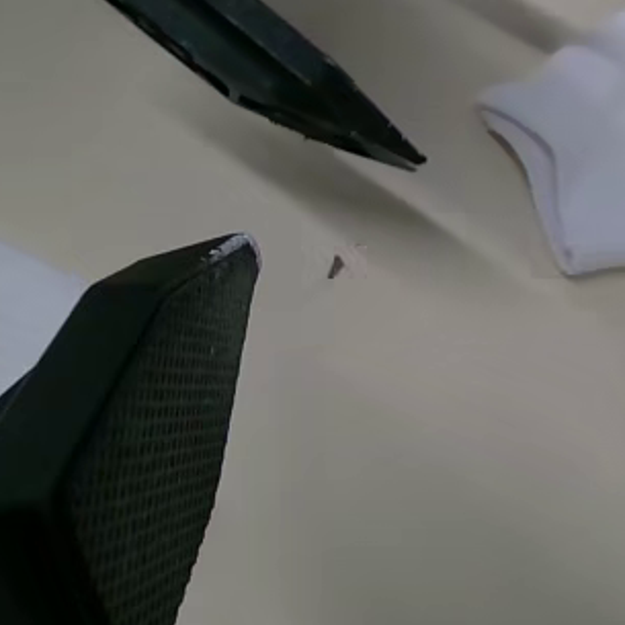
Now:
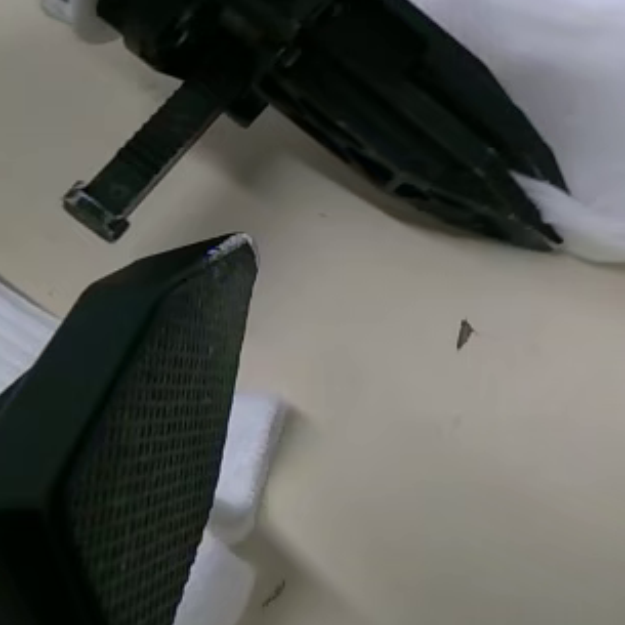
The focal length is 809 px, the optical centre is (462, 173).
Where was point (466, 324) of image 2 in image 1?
[338, 259]
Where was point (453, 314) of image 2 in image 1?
[334, 254]
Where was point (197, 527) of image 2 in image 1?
on the gripper
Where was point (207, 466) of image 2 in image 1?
on the gripper
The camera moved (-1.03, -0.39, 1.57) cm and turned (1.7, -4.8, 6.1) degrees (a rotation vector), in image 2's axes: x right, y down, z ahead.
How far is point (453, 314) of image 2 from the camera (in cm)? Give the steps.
Same point in image 1: (334, 254)
Lens distortion: small
Without the rotation = (334, 254) rotated by (-1.7, 4.8, -6.1) degrees = (413, 287)
Disparity in x = 413 − 453 = -40 px
Pixels from centre = 413 − 462 = -49 px
Depth = (focal length × move right − pixels from centre × move ahead) ÷ disparity = (809 × (-1.03) − (-49) × 1.57) ÷ (-40) = (-833.27 − (-76.93)) ÷ (-40) = -756.34 ÷ (-40) = 18.9 cm
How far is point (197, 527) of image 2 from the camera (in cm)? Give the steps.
Same point in image 1: it moves with the camera, so can't triangulate
Depth by eye ≈ 8.2 cm
